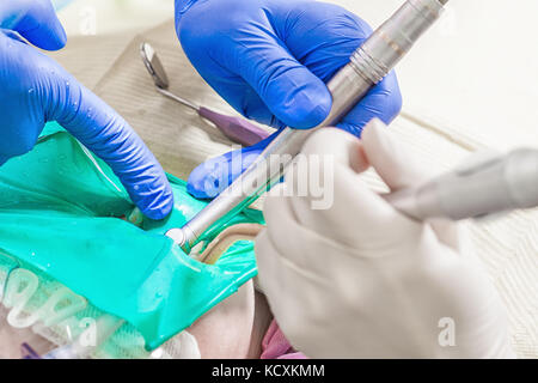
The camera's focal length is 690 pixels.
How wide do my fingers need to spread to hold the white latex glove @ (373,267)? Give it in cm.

9.6 cm.

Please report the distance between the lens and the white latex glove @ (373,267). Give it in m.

0.303 m.

